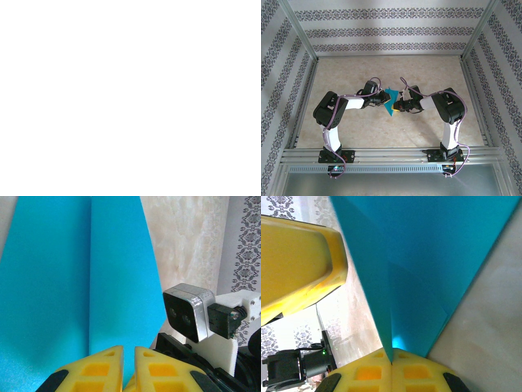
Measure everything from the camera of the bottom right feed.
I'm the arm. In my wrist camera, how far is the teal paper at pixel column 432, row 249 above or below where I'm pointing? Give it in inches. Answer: 2.4 inches up
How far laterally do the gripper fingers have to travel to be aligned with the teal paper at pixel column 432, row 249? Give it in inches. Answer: 0.6 inches right
